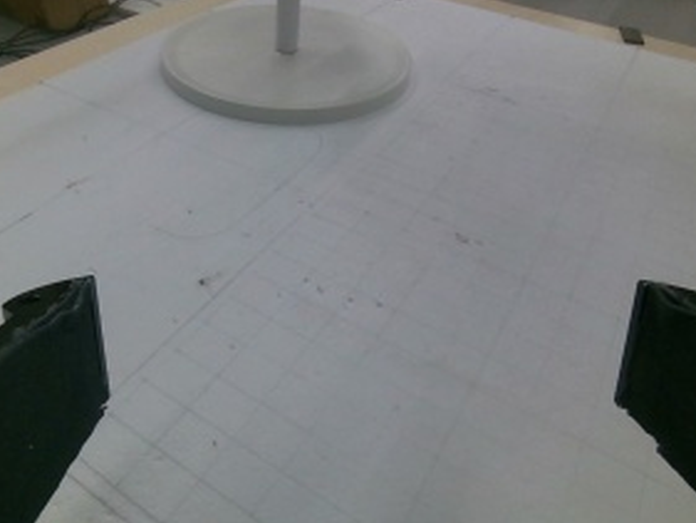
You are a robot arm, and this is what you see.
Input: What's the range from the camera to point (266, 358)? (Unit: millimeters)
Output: I'd estimate 240 millimeters.
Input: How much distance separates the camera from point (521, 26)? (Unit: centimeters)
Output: Roughly 57.6 centimeters.
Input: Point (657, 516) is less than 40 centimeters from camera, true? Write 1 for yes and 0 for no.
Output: 1
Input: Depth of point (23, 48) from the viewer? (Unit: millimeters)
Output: About 1885 millimeters from the camera.
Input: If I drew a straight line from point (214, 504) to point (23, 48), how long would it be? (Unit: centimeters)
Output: Roughly 222.1 centimeters in a straight line.
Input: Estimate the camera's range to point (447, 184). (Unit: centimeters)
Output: 35.2 centimeters.
